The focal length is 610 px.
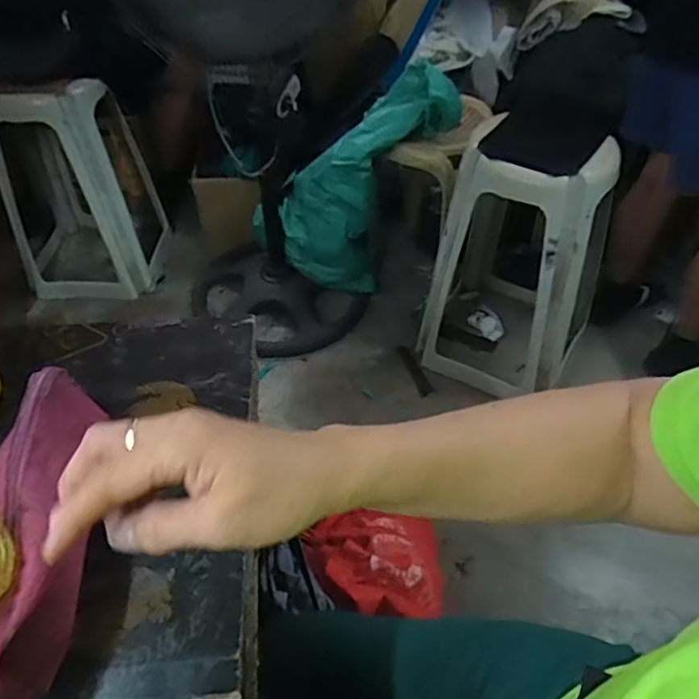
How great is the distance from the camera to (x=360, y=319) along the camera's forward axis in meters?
1.60

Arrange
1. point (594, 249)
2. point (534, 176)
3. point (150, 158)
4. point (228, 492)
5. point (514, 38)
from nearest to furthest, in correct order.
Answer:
point (228, 492)
point (534, 176)
point (594, 249)
point (514, 38)
point (150, 158)

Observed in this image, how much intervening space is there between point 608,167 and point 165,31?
3.595ft

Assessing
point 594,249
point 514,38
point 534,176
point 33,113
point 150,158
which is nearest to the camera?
point 534,176

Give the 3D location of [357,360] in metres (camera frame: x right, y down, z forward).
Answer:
(0.020, 0.026, 1.519)

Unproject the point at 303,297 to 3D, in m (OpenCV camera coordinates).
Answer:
(-0.125, -0.140, 1.657)

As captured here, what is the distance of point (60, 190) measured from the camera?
1856mm

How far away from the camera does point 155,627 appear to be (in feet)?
1.26

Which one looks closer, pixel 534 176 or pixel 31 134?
pixel 534 176

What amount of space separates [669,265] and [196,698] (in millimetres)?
1715

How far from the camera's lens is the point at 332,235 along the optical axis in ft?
5.06

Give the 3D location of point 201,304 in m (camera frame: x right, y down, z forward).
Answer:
(-0.420, -0.128, 1.731)

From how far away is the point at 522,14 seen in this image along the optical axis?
2029mm

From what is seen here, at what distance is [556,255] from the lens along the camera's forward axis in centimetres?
116.4

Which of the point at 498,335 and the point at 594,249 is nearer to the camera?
the point at 594,249

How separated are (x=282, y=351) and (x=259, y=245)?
30.1cm

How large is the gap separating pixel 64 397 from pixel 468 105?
52.49 inches

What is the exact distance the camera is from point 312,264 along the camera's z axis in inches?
63.66

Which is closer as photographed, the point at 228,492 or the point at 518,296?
the point at 228,492

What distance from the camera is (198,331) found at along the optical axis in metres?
0.57

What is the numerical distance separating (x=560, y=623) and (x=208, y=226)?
1434 mm

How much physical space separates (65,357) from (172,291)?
48.48 inches

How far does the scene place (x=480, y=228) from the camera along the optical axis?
1474 mm
